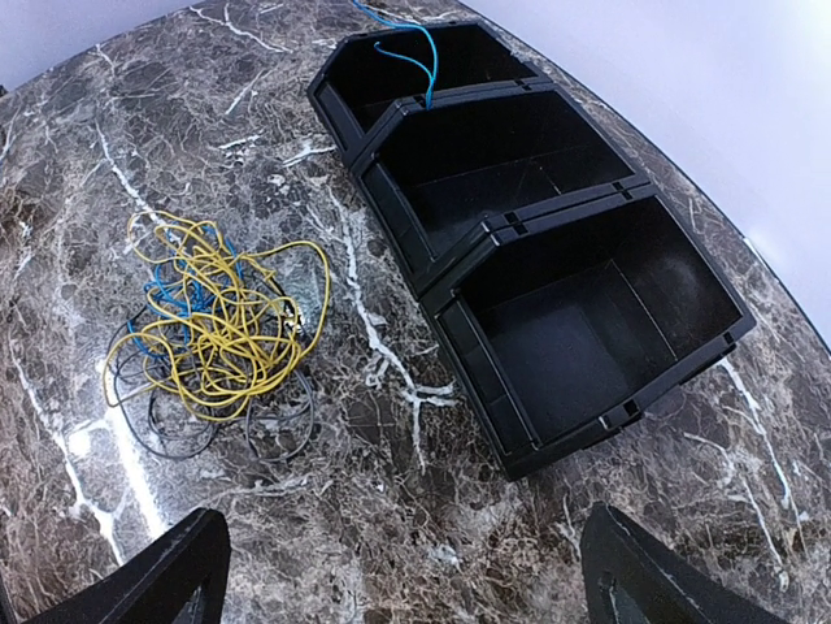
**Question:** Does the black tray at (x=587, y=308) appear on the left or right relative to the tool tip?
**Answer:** Right, that's it.

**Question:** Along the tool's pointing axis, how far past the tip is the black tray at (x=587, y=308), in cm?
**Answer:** 21.7 cm.

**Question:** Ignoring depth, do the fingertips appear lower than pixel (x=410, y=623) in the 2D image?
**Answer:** No.

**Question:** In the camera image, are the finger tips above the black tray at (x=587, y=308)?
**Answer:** No.

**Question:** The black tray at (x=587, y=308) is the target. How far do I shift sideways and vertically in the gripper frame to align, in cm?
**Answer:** You'd move 13.3 cm to the right and 4.2 cm down.

